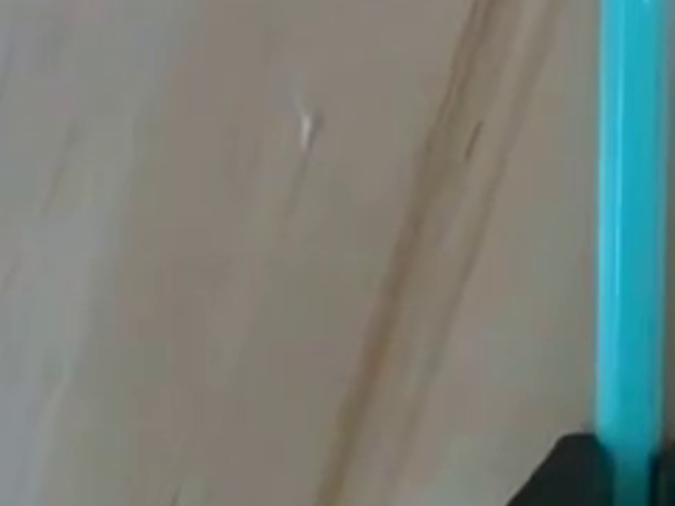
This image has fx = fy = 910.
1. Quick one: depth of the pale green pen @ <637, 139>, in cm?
9.4 centimeters
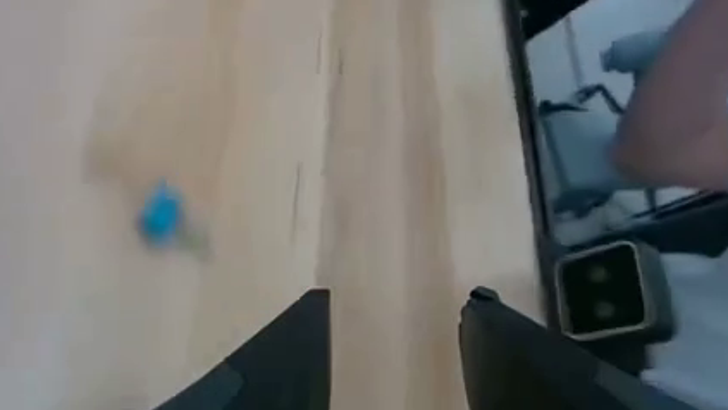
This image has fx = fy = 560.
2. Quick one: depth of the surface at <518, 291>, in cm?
29.8 centimeters
